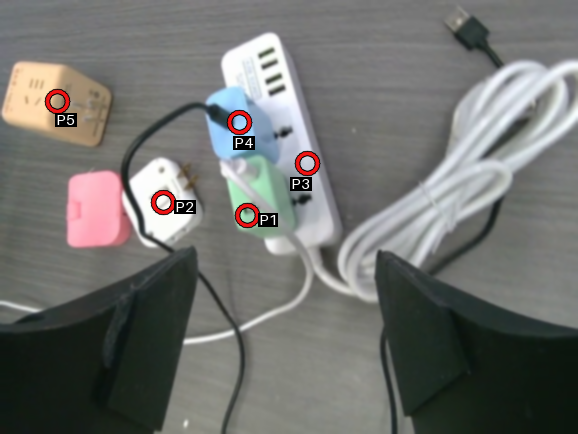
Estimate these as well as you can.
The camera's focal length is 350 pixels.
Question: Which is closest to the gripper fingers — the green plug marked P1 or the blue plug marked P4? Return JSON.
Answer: {"answer": "green plug"}

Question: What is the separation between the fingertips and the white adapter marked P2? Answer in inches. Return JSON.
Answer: {"answer_in": 6.8}

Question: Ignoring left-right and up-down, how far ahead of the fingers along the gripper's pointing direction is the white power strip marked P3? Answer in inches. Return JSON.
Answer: {"answer_in": 3.8}

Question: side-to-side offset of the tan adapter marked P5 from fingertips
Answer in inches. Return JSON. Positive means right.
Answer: {"right_in": -7.4}

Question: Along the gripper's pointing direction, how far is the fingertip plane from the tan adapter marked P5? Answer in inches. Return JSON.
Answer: {"answer_in": 6.8}

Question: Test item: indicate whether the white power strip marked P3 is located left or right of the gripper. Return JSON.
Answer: {"answer": "right"}

